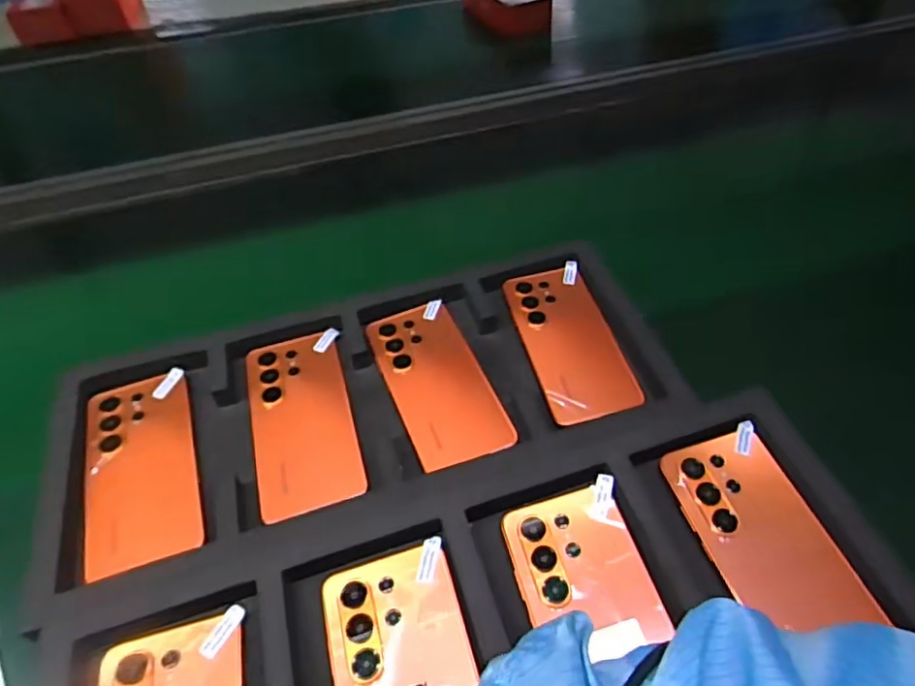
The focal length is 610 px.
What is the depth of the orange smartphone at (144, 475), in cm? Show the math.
Opposite edges: (126, 384), (147, 564)
Real span across the line of sight: about 13.8 cm
Span in the image = sqrt((147 - 126)^2 + (564 - 384)^2) = 181 px
Distance = focal length * real span / span in the image = 610 * 13.8 / 181 = 46.5 cm
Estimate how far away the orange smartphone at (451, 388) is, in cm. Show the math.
Opposite edges: (409, 309), (475, 459)
Real span across the line of sight: about 13.9 cm
Span in the image = sqrt((475 - 409)^2 + (459 - 309)^2) = 164 px
Distance = focal length * real span / span in the image = 610 * 13.9 / 164 = 51.7 cm
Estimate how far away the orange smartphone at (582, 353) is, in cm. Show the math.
Opposite edges: (542, 271), (602, 417)
Real span across the line of sight: about 14.1 cm
Span in the image = sqrt((602 - 542)^2 + (417 - 271)^2) = 158 px
Distance = focal length * real span / span in the image = 610 * 14.1 / 158 = 54.4 cm
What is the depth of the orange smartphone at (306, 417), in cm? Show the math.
Opposite edges: (279, 343), (316, 510)
Real span across the line of sight: about 13.8 cm
Span in the image = sqrt((316 - 279)^2 + (510 - 343)^2) = 171 px
Distance = focal length * real span / span in the image = 610 * 13.8 / 171 = 49.2 cm
